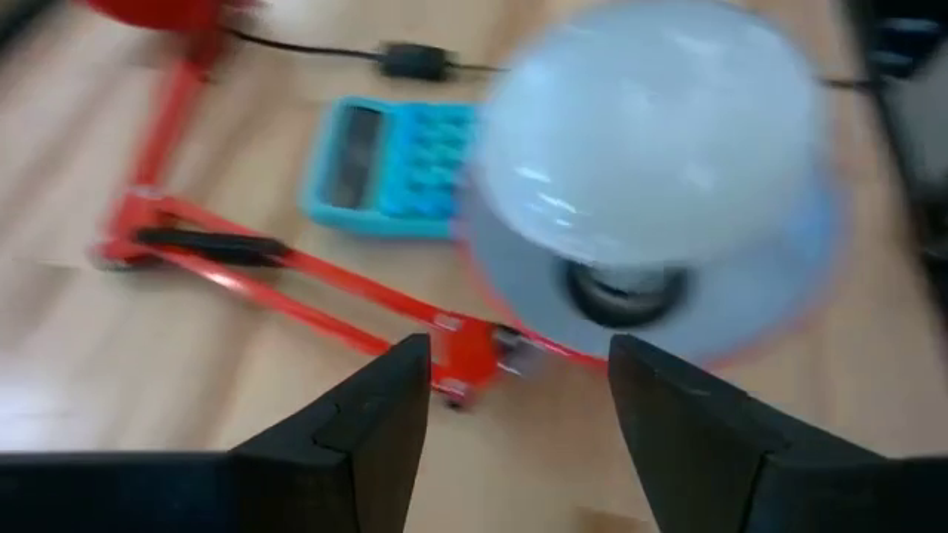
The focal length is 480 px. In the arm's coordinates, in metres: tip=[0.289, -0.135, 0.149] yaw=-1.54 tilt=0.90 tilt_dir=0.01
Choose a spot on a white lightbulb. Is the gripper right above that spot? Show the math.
White lightbulb: at (649, 142)
Going straight down, the gripper lands at: (492, 472)
Offset right in the image ≈ 0.037 m
Offset up in the image ≈ 0.059 m
Image right, in the arm's axes = (cos(yaw), sin(yaw)) = (cos(-1.54), sin(-1.54)) = (0.031, -1.000)
Image up, in the arm's axes = (-sin(yaw), cos(yaw)) = (1.000, 0.031)
Move = offset right × image right + offset up × image up = 0.037 × (0.031, -1.000) + 0.059 × (1.000, 0.031) = (0.060, -0.035) m
Goal = tip + move = (0.289, -0.135) + (0.060, -0.035) = (0.349, -0.170) m
Length of the move = √(0.060² + (-0.035)²) = 0.069 m
Lined up (within 0.02 m)? 0.069 ≥ 0.02, so no
